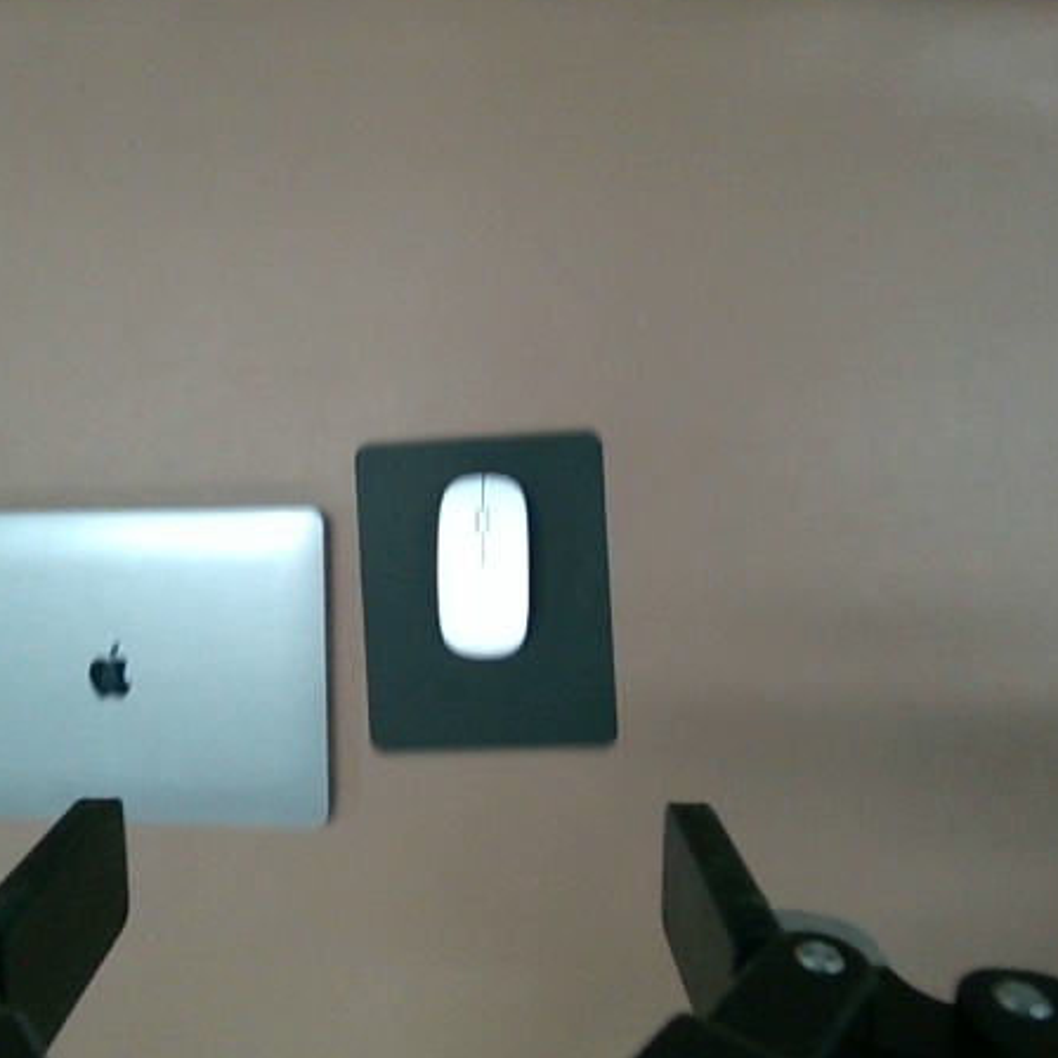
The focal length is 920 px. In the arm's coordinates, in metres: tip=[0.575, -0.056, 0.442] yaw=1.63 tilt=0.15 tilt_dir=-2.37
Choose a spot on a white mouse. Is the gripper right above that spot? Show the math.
White mouse: pixel (482, 506)
Where the gripper would land: (502, 615)
Error right in the image ≈ -0.012 m
Error up in the image ≈ 0.070 m
Image right, in the arm's axes = (cos(yaw), sin(yaw)) = (cos(1.63), sin(1.63)) = (-0.059, 0.998)
Image up, in the arm's axes = (-sin(yaw), cos(yaw)) = (-0.998, -0.059)
Move = error right · image right + error up · image up = -0.012 · (-0.059, 0.998) + 0.070 · (-0.998, -0.059) = (-0.069, -0.016) m
Goal = tip + move = (0.575, -0.056) + (-0.069, -0.016) = (0.506, -0.072) m
Length of the move = √((-0.069)² + (-0.016)²) = 0.071 m
Lined up (within 0.02 m)? 0.071 ≥ 0.02, so no
